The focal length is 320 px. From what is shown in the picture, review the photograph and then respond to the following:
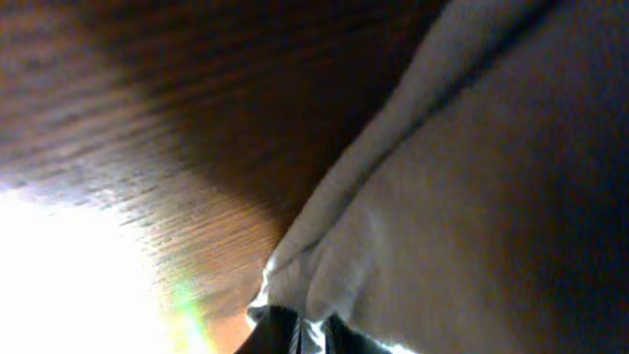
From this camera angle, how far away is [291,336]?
6.7 centimetres

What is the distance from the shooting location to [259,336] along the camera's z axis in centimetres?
6.0
